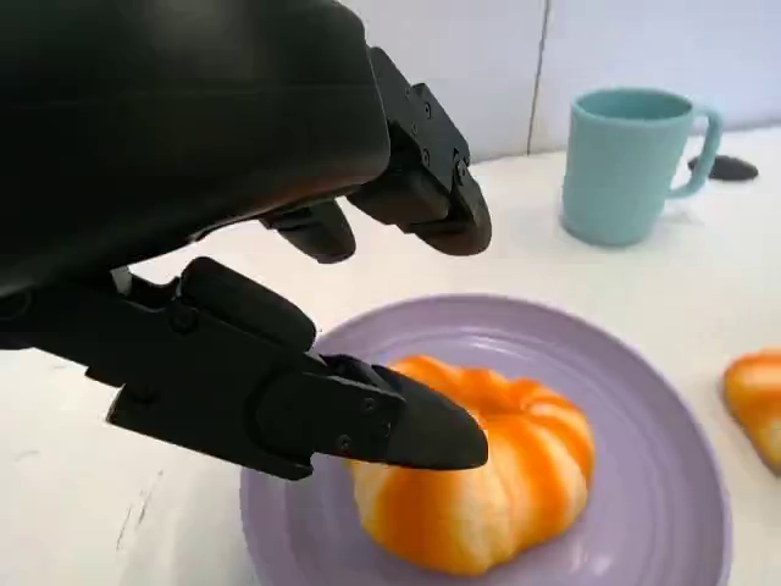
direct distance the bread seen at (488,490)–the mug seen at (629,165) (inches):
10
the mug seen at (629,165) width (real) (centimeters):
10
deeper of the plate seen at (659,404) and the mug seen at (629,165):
mug
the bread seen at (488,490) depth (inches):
7
